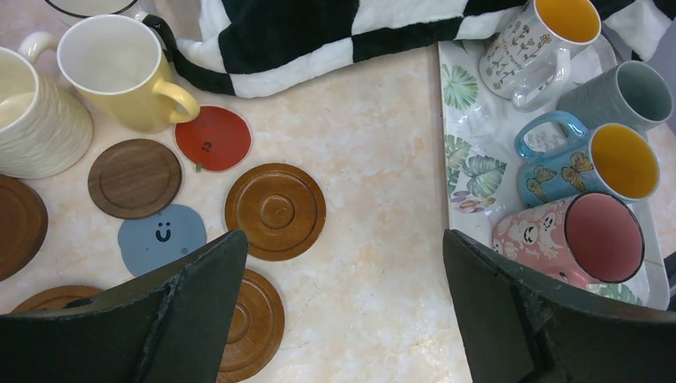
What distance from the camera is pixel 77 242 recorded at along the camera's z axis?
13.35 inches

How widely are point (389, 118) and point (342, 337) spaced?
0.27m

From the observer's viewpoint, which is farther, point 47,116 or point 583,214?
point 583,214

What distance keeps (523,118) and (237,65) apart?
1.278ft

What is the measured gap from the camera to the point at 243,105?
414 mm

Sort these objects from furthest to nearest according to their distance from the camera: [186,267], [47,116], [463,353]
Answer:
[463,353]
[47,116]
[186,267]

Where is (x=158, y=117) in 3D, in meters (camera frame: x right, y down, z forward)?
(-0.188, -0.075, 0.347)

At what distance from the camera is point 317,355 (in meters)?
0.35

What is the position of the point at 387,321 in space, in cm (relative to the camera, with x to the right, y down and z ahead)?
(4.8, 14.3, 37.9)

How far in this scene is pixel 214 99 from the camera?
16.07 inches

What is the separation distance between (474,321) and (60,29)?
0.52m

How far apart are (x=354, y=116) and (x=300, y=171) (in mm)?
106

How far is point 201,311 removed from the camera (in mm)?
102

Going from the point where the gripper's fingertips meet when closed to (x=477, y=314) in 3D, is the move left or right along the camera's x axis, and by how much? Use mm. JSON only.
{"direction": "right", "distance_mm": 43}

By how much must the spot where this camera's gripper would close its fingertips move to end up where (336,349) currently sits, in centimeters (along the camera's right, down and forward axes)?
(-0.7, 14.6, 21.1)

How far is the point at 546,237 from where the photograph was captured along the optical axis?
333mm

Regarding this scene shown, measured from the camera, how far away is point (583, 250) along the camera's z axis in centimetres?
35.2

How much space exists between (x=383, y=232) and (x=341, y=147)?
0.12 m

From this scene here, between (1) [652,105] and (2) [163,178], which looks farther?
(1) [652,105]

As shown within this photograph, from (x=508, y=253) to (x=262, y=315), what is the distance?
277mm

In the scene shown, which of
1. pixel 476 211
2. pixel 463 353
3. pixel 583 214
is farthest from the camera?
pixel 476 211

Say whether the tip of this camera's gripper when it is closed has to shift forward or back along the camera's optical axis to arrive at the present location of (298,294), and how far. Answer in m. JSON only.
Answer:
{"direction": "forward", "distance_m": 0.218}

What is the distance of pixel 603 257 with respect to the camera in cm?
33.9

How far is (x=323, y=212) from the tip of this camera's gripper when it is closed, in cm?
23.9

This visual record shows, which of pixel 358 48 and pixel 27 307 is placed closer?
pixel 27 307

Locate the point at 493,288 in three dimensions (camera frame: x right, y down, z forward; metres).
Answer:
(0.043, 0.028, 0.098)

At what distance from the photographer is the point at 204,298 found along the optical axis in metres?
0.10
